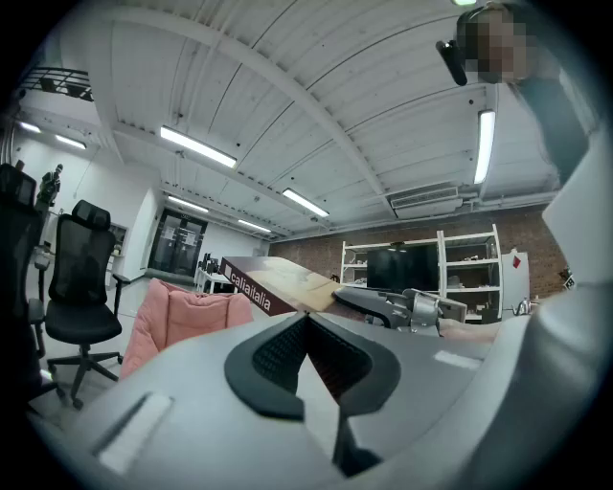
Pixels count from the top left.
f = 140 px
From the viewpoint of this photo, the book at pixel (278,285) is 0.21 metres away.
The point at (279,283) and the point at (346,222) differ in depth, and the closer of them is the point at (279,283).
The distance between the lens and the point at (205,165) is 2.34 metres.
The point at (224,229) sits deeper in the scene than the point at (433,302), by 5.25 metres.
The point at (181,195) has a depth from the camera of 3.56 metres.
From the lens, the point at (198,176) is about 2.99 metres away.
